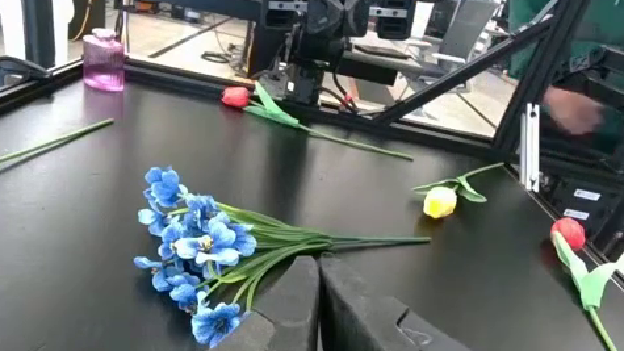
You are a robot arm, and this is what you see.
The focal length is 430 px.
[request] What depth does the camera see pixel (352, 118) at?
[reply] roughly 28.9 inches
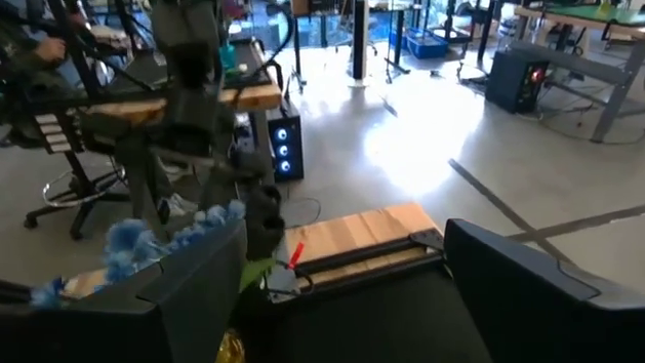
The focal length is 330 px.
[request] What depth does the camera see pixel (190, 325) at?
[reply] roughly 2.7 inches
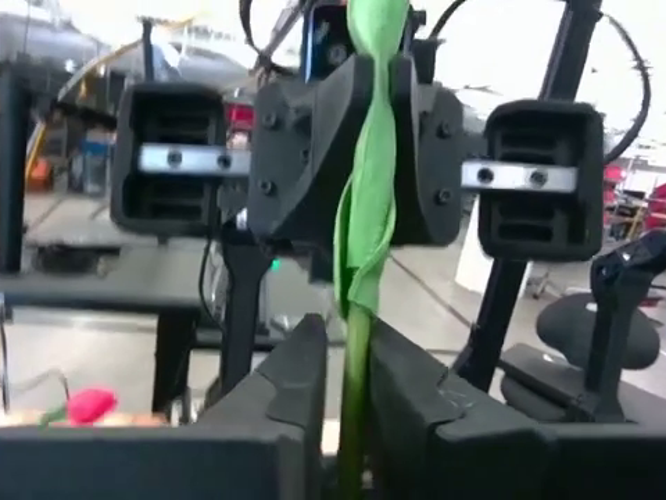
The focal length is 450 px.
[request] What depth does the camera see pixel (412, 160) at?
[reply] roughly 4.6 inches
